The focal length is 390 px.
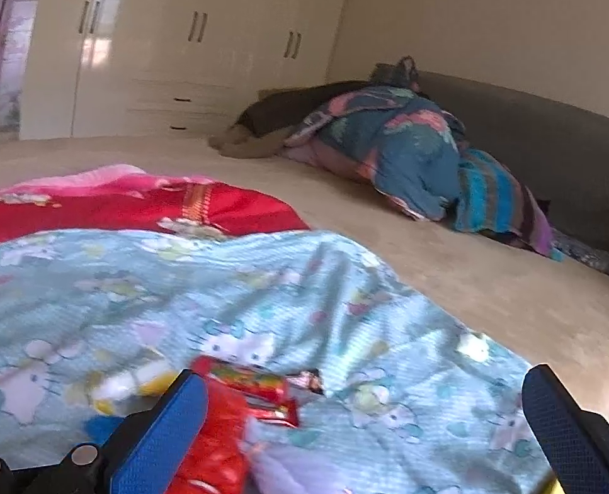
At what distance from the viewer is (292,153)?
1715 millimetres

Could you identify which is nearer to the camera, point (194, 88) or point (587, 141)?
point (587, 141)

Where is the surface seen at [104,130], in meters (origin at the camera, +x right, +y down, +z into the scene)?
(-1.401, -0.808, 2.352)

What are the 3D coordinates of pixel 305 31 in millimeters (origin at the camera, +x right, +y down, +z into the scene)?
(-43, -1757, 2817)

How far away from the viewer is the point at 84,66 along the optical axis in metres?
2.070

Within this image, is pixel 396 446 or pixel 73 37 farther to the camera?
pixel 73 37

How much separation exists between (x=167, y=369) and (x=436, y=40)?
2541 mm

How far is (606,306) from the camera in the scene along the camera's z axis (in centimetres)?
78.5

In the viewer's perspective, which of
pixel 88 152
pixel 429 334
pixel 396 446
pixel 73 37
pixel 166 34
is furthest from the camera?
pixel 166 34

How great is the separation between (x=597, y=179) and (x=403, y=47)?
66.45 inches

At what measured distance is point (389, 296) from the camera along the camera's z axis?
0.557 m

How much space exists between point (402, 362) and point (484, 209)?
0.859 metres

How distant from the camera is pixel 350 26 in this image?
2.831 metres

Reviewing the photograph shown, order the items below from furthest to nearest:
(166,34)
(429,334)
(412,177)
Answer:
(166,34) → (412,177) → (429,334)

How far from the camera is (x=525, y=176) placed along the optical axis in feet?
5.037

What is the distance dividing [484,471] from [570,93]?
6.418 ft

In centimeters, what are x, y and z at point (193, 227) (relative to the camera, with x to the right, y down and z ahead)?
(-19.7, -3.6, 67.0)

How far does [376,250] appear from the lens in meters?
0.861

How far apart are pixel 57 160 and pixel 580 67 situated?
2.306 metres

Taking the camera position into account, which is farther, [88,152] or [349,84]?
[349,84]

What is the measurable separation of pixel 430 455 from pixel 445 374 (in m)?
0.121

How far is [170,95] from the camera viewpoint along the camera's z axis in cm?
251.0

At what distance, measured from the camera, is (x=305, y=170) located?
156.7cm
